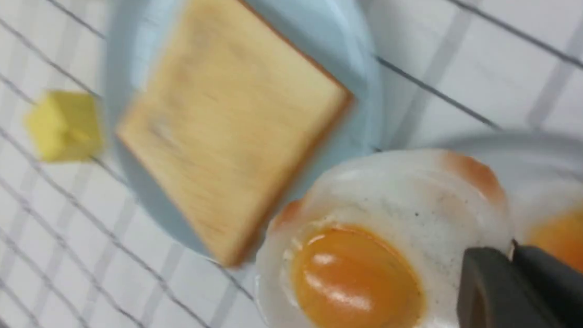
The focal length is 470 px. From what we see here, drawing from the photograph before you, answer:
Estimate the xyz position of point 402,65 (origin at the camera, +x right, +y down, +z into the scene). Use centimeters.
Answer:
(5.3, -4.7, 22.3)

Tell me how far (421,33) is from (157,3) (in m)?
0.156

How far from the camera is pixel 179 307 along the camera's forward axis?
307 mm

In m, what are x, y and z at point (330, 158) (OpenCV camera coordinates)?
(0.019, -0.003, 0.233)

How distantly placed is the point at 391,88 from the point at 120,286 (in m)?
0.228

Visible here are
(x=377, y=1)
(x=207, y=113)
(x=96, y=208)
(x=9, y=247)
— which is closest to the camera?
(x=377, y=1)

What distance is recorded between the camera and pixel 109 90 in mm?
309

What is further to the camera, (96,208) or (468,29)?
(96,208)

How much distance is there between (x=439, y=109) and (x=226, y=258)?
132 millimetres

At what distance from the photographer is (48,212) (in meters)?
0.357

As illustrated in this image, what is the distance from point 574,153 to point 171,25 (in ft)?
0.720

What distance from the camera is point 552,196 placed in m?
0.192

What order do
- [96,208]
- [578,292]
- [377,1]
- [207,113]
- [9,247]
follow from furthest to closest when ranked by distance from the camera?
1. [9,247]
2. [96,208]
3. [207,113]
4. [377,1]
5. [578,292]

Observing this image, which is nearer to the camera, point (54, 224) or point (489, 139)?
point (489, 139)

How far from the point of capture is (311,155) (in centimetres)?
23.1

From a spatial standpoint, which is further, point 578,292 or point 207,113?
point 207,113

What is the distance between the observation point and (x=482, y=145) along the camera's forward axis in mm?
207

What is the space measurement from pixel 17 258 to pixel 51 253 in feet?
0.137

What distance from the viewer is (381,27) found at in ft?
0.740

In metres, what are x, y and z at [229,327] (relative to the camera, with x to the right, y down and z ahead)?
(-0.038, 0.100, 0.290)

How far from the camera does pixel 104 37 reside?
30.6 cm

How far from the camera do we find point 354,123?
0.230 m

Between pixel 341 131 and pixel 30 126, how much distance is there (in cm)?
21.1
